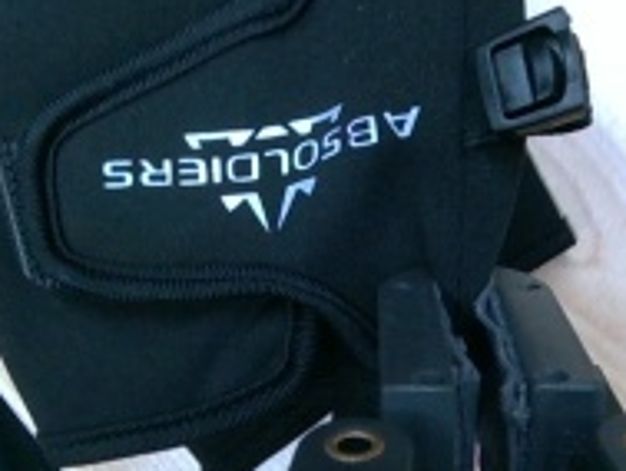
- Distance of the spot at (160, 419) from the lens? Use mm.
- about 109 mm
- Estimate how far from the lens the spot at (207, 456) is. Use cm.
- about 14.0 cm
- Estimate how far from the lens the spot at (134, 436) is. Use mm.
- about 110 mm
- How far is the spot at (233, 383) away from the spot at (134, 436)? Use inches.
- about 0.7 in
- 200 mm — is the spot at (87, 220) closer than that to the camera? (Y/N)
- Y
